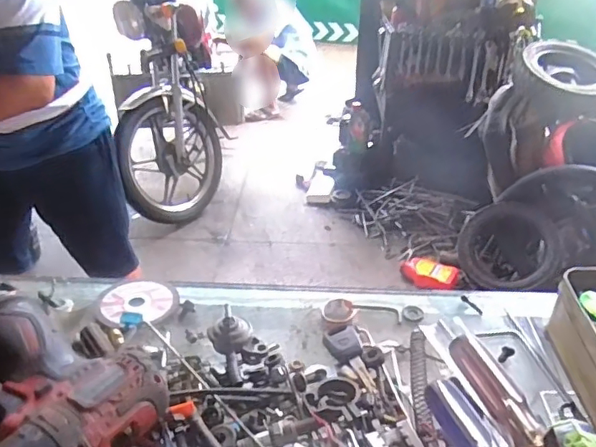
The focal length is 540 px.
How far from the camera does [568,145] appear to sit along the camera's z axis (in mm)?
2208

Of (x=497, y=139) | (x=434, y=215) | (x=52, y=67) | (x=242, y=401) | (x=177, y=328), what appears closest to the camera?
(x=242, y=401)

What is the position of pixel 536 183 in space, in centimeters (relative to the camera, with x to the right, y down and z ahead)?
(98.9, -16.5, 231.3)

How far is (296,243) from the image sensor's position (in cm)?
242.9

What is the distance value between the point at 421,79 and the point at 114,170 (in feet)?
5.672

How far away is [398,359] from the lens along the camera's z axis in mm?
446

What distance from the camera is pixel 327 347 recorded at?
45.8 cm

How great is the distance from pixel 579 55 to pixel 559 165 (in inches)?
19.46

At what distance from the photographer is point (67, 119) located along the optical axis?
4.127ft

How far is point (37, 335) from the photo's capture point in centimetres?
37.5

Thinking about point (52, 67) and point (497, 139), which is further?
point (497, 139)

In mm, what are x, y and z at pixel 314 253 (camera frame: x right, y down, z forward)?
(69, 130, 2372)

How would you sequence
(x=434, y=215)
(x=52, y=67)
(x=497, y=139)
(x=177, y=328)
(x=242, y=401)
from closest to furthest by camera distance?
(x=242, y=401) < (x=177, y=328) < (x=52, y=67) < (x=497, y=139) < (x=434, y=215)

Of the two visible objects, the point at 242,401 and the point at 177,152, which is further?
the point at 177,152

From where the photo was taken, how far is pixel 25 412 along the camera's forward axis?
0.319 meters

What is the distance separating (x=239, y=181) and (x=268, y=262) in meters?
0.791

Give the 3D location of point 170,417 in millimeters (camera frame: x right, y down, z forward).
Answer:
(-89, 135, 374)

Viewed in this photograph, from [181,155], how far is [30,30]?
147.3 cm

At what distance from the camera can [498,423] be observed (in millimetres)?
378

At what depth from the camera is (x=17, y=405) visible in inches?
13.12

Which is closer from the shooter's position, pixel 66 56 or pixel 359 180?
pixel 66 56

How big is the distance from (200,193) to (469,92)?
4.494ft

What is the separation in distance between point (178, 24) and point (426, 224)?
1488mm
